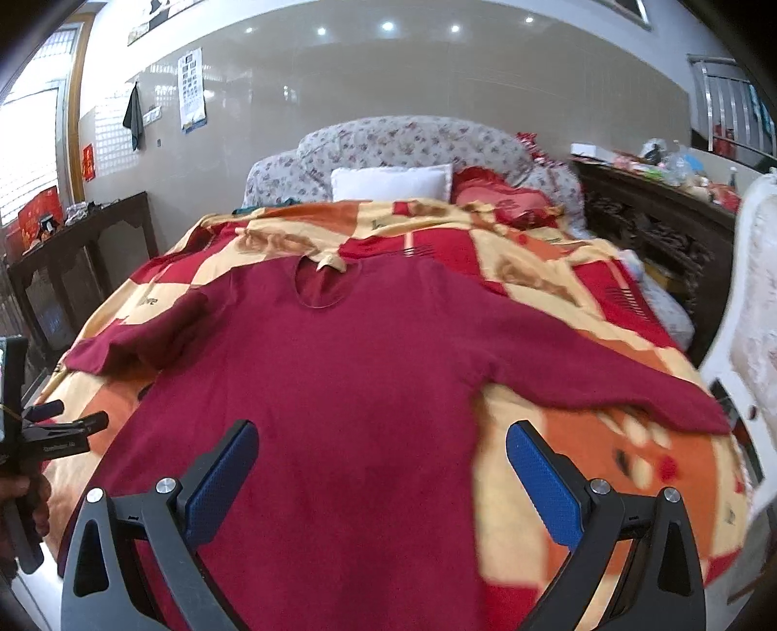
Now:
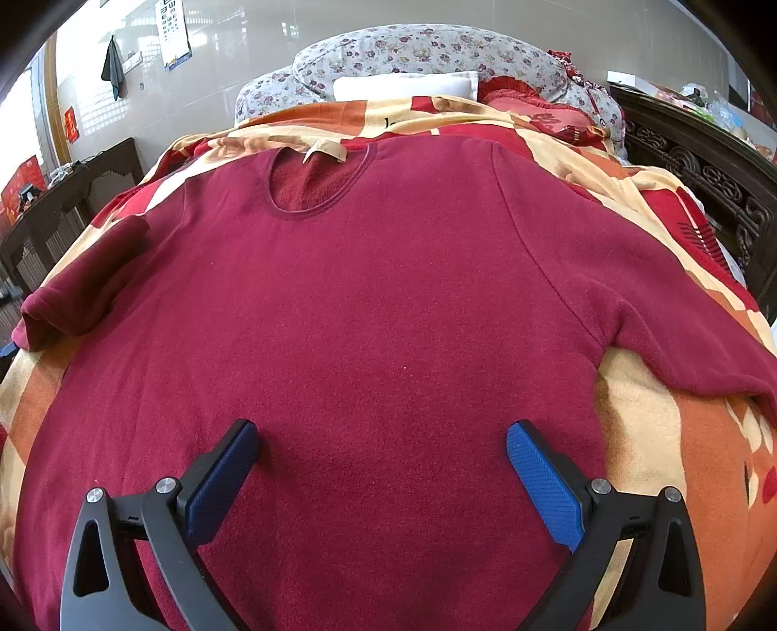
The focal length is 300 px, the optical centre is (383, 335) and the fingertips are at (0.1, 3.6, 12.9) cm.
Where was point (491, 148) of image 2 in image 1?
[434, 270]
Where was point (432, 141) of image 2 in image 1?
[401, 261]
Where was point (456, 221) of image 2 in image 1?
[409, 315]
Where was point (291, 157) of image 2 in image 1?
[308, 264]
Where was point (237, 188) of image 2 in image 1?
[272, 282]
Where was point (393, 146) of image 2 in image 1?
[376, 263]
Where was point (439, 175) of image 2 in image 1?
[403, 285]
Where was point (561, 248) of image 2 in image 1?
[466, 330]
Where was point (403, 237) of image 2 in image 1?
[379, 328]
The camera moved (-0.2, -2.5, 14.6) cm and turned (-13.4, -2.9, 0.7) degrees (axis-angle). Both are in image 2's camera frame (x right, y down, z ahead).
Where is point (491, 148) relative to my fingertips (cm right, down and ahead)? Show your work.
Same point in image 1: (434, 270)
Lens distortion: too large to triangulate
Depth ~ 18.8 cm
Right of the camera ~ 8.4 cm
Down from the camera ~ -14.4 cm
From the fingertips = (right, down, depth) - fingertips = (8.4, -14.4, 18.8) - (0.1, 3.6, 12.9) = (8.3, -18.0, 5.9) cm
Between the fingers? no
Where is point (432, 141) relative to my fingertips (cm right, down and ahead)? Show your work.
Same point in image 1: (401, 261)
Lens distortion: too large to triangulate
Depth ~ 21.2 cm
Right of the camera ~ 4.2 cm
Down from the camera ~ -16.4 cm
From the fingertips = (right, down, depth) - fingertips = (4.2, -16.4, 21.2) - (0.1, 3.6, 12.9) = (4.1, -20.0, 8.3) cm
Between the fingers? no
